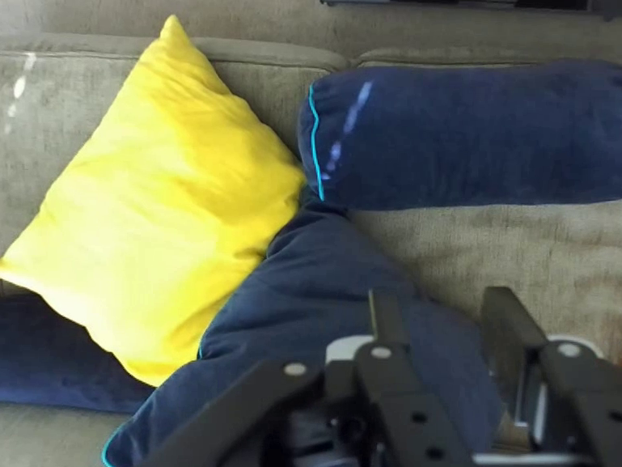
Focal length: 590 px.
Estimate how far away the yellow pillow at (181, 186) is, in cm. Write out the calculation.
Actual size ≈ 36.3 cm
Endpoints: (82, 323), (244, 101)
Size in pixels = sqrt((244 - 82)^2 + (323 - 101)^2) = 275 px
Depth = focal length * actual size / size in pixels = 590 * 36.3 / 275 = 77.9 cm
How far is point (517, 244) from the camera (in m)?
0.841
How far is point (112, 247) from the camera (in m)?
0.752
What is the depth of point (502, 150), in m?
0.679
